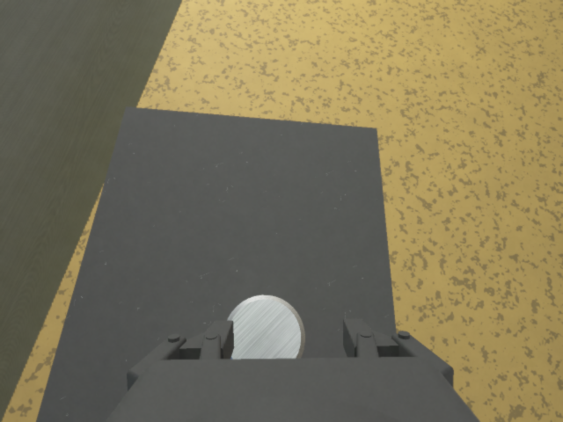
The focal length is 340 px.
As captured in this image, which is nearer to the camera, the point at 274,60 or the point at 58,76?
the point at 274,60

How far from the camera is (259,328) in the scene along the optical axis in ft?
0.879

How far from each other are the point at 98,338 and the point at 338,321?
267 millimetres

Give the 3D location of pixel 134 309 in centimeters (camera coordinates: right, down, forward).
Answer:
(-16.6, 11.2, 38.0)

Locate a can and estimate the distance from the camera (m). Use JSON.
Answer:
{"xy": [266, 329], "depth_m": 0.268}

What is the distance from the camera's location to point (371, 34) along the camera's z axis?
0.598 m

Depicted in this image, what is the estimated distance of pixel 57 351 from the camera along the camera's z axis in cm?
35.7

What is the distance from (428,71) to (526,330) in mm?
418

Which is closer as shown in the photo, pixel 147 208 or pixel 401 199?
pixel 147 208

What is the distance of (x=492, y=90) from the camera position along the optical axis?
567 millimetres

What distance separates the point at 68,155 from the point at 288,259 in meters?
0.654

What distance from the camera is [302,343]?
0.877 ft

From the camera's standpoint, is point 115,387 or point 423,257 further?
point 423,257

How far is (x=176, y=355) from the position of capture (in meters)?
0.129

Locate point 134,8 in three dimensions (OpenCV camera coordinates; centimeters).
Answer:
(-42.0, -57.8, 96.0)

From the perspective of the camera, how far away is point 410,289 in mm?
417

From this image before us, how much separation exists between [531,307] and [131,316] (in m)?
0.483

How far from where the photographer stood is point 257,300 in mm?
276
